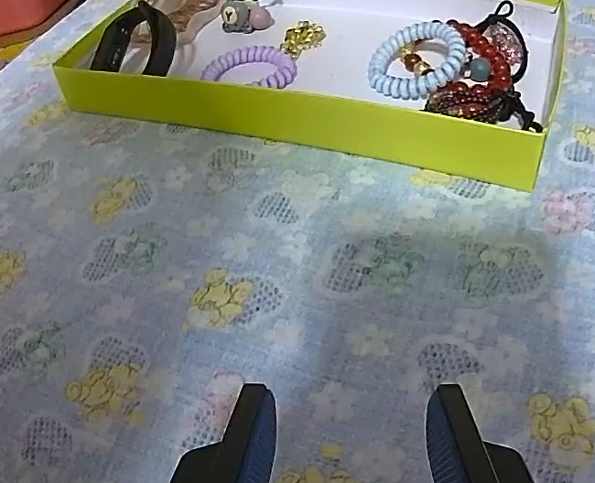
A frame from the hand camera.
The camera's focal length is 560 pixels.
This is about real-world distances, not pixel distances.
**how far is it the spot at [351, 5] to the spot at [254, 466]**
about 34.6 centimeters

**how far away is the lime-green tray near [297, 125] from the spot at [318, 355]**
about 11.8 centimeters

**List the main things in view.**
There is a shallow box holding coiled hair ties, beaded bracelets, a black wristband and small trinkets, along with a patterned cloth and two gripper tips.

**how far away is the spot at [257, 26] from the camera in this shot**
about 36.3 centimeters

**the lime-green tray near [297, 125] further than 10 centimeters from cam
Reply YES or NO.**
YES

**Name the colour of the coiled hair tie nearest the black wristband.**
Light purple

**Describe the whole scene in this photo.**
A shallow box with lime-green sides sits on a surface covered by a pale blue cloth printed with teddy bears, hearts and flowers. The box holds coiled hair ties, beaded bracelets, a black band and other small trinkets. The two dark tips of a gripper reach in from the bottom edge.

